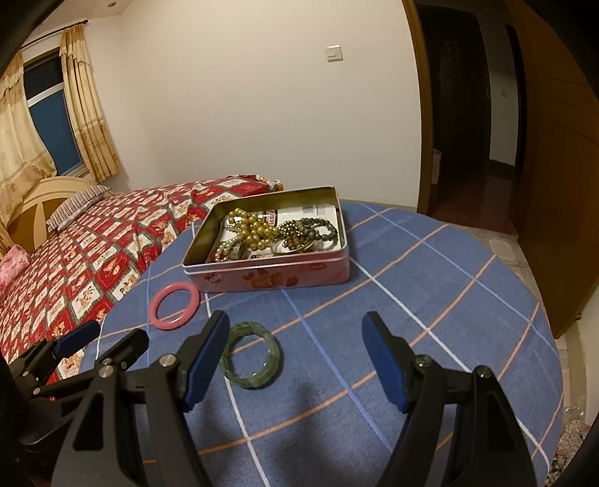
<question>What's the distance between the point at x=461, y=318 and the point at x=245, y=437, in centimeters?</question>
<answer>~22.2 cm</answer>
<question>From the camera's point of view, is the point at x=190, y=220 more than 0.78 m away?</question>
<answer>Nope</answer>
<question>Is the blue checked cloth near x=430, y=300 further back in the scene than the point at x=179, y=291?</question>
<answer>Nope</answer>
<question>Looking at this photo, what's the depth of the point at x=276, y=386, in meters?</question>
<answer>Around 0.173 m.</answer>
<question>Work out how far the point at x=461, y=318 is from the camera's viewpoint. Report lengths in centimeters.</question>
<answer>Around 17.3 cm.</answer>
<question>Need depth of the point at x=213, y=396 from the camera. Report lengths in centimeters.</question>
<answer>The depth is 16.9 cm.</answer>
